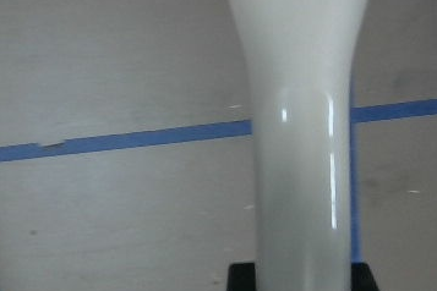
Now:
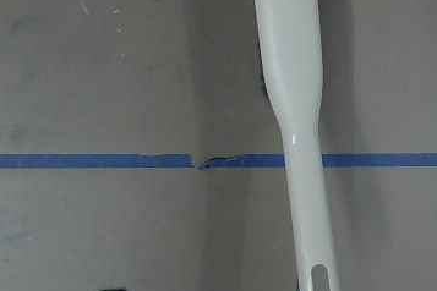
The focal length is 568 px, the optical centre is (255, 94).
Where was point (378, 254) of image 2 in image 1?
out of view
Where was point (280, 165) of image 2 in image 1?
out of view
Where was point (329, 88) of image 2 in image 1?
out of view
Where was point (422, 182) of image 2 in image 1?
out of view
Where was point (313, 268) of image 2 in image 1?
out of view
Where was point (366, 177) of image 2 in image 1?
out of view
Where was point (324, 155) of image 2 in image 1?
out of view
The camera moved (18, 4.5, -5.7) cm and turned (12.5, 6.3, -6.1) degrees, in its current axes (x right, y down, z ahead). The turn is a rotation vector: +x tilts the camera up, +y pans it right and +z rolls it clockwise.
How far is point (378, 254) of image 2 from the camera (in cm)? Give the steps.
In image 1: out of view, so can't triangulate
Depth ≈ 42.9 cm
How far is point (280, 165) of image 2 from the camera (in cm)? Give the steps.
In image 1: out of view, so can't triangulate
Depth ≈ 41.3 cm
